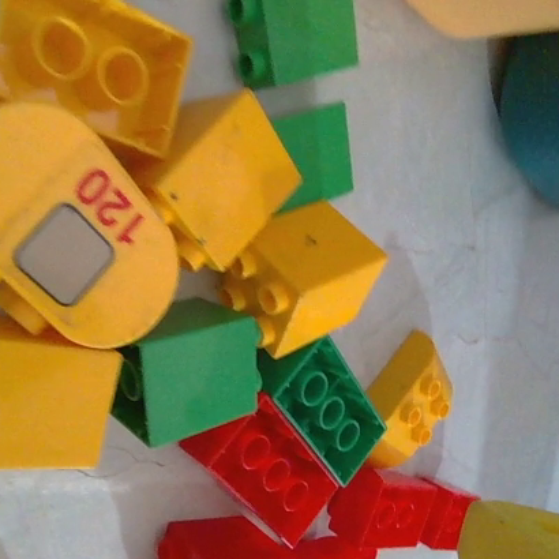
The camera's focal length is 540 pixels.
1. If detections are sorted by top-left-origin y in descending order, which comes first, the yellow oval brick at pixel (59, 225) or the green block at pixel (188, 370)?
the green block
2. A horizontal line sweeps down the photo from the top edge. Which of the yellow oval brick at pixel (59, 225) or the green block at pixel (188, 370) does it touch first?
the yellow oval brick
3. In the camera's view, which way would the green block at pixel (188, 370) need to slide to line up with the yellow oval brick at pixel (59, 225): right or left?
left
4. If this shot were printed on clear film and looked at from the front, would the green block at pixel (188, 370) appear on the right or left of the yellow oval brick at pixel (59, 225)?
right
